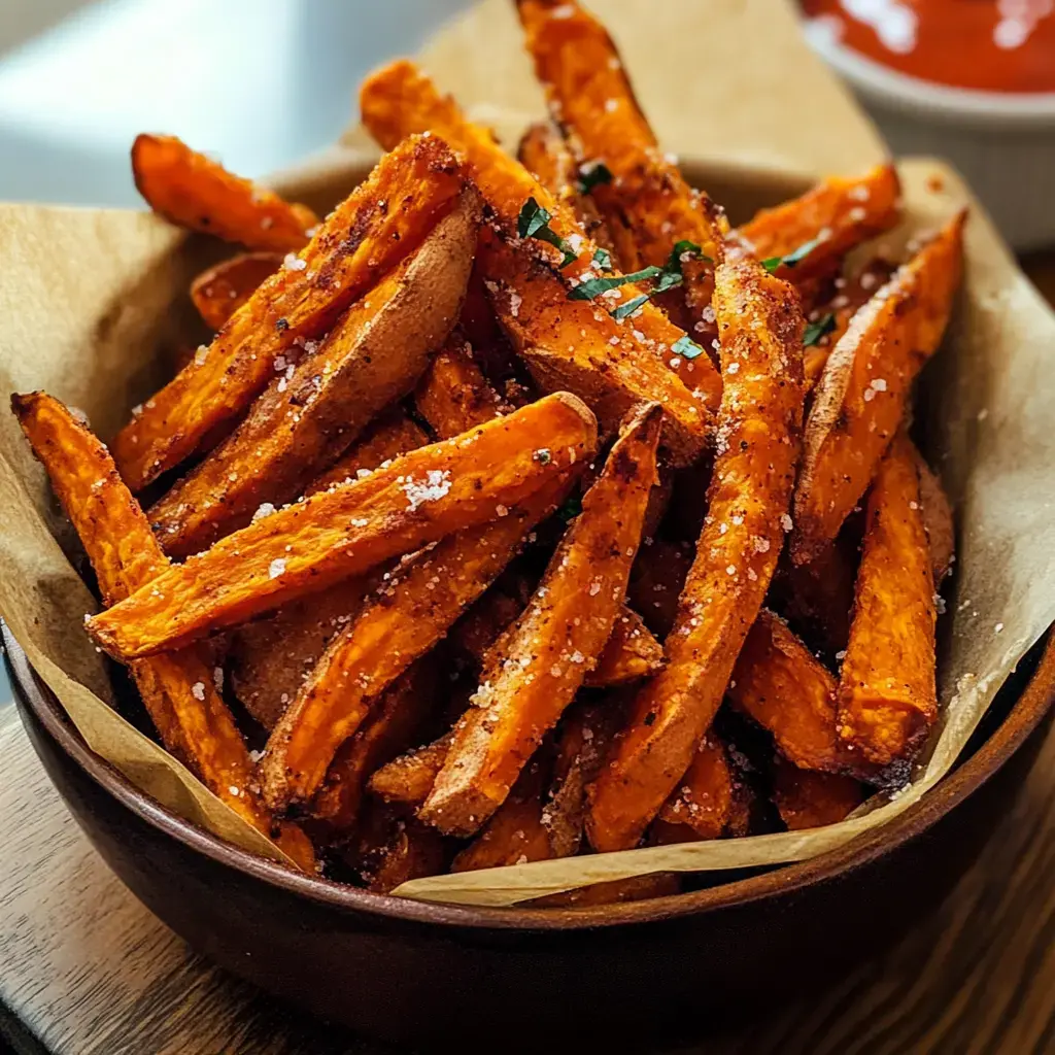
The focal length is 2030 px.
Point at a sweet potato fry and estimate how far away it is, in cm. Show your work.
Position in the image: (717, 555)
Endpoints: (628, 846), (789, 290)
Apparent size = √((789 − 628)² + (846 − 290)²) = 579 px
Physical size ≈ 8.8 cm
Depth = focal length × physical size / apparent size = 2030 × 8.8 / 579 = 30.9 cm
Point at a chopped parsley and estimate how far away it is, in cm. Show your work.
Position in the image: (541, 229)
Endpoints: (521, 208), (572, 261)
Apparent size = √((572 − 521)² + (261 − 208)²) = 74 px
Physical size ≈ 1.2 cm
Depth = focal length × physical size / apparent size = 2030 × 1.2 / 74 = 32.9 cm
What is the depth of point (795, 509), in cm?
32.1
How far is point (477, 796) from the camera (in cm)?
29.2
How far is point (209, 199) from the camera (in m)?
0.381
